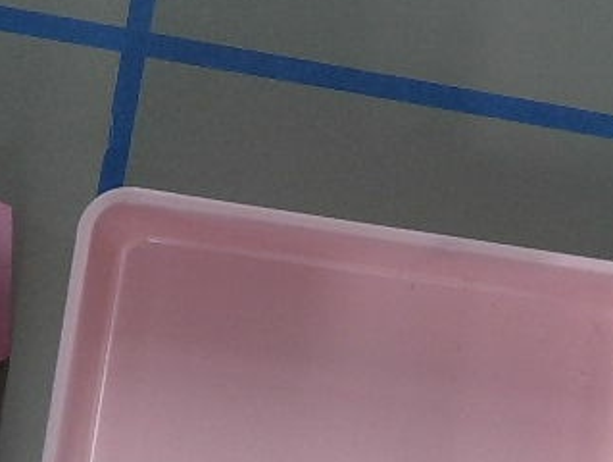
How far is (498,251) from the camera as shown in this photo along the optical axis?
10.89 inches

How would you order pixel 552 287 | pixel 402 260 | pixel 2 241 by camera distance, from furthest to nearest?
pixel 552 287 > pixel 402 260 > pixel 2 241

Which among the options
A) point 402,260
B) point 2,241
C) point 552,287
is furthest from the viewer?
point 552,287

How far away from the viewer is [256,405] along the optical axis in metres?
0.36

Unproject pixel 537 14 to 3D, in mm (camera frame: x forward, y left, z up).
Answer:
(396, -98, 93)

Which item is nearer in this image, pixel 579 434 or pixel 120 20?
pixel 120 20

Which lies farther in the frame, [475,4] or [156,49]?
[475,4]

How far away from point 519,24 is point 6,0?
216mm

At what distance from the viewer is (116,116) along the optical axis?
358mm

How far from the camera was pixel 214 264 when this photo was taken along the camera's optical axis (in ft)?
1.18

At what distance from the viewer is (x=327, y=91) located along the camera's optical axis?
1.233ft

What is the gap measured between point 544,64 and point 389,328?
5.21 inches

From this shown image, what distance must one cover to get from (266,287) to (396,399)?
0.234ft

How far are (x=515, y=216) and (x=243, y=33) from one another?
0.456ft

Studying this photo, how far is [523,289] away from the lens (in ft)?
1.26

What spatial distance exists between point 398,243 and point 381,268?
9.9 cm

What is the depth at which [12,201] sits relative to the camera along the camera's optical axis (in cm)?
34.9

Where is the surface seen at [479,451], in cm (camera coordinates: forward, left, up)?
(38.0, -7.1, -9.2)

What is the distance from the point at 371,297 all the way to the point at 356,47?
0.10 metres

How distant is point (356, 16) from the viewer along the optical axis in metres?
0.38

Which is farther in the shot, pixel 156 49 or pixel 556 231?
pixel 556 231

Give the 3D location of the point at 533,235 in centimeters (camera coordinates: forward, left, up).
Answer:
(39.2, -9.6, -0.2)

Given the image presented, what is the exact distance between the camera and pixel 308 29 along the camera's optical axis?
375 mm
